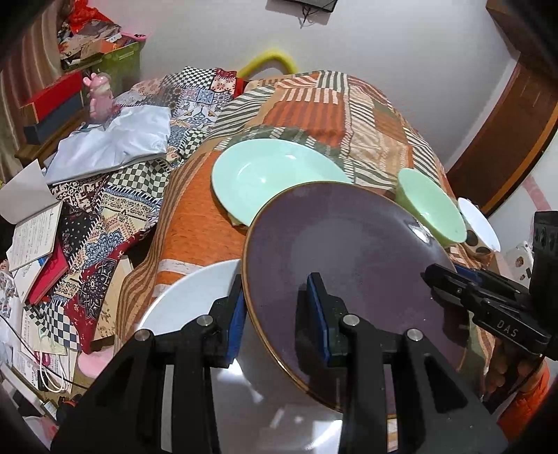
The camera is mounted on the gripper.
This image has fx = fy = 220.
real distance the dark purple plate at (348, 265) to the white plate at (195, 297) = 117 mm
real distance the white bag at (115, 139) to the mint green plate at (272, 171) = 475 mm
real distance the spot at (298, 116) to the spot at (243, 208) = 291 mm
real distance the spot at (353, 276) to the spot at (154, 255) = 236 mm
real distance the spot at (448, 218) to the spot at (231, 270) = 335 mm
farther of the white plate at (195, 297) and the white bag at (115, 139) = the white bag
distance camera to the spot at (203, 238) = 193 mm
